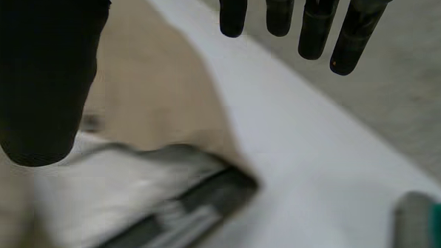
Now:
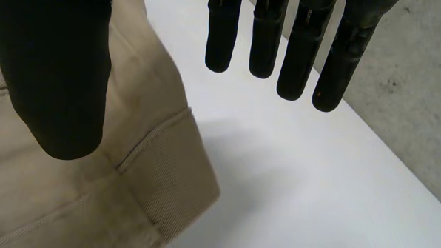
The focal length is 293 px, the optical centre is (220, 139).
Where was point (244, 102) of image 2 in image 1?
[228, 90]
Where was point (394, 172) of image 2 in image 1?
[337, 118]
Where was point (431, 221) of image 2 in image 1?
[365, 146]
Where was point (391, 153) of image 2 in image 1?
[333, 106]
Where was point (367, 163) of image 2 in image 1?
[317, 115]
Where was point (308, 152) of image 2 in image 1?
[276, 115]
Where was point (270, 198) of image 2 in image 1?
[260, 145]
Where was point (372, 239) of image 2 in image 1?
[325, 160]
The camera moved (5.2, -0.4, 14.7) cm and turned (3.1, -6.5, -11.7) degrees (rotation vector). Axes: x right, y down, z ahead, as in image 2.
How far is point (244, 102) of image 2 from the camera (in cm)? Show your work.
Same point in image 1: (228, 90)
Lens distortion: small
Without the rotation = (228, 90) rotated by (-3.1, 6.5, 11.7) degrees = (269, 112)
Shift in x = 269 - 244 = 25 px
Pixels from centre = 269 - 220 = 49 px
Depth = (focal length * move right - pixels from centre * move ahead) / shift = (293 * 5.2 - 49 * 14.7) / 25 = (1523.6 - 720.3) / 25 = 803.3 / 25 = 32.1 cm
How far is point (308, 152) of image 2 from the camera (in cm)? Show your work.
Same point in image 1: (276, 115)
Lens distortion: small
Without the rotation = (276, 115) rotated by (-3.1, 6.5, 11.7) degrees = (313, 146)
Shift in y = 146 - 152 = -6 px, too small to triangulate
Estimated depth ≈ 32.4 cm
